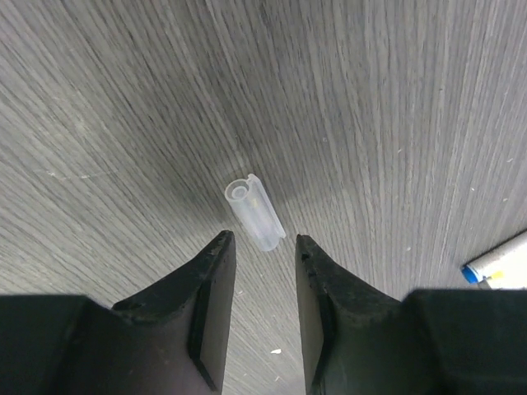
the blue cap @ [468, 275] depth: 282 mm
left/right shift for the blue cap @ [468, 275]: right by 162 mm
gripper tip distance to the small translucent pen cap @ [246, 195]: 21 mm
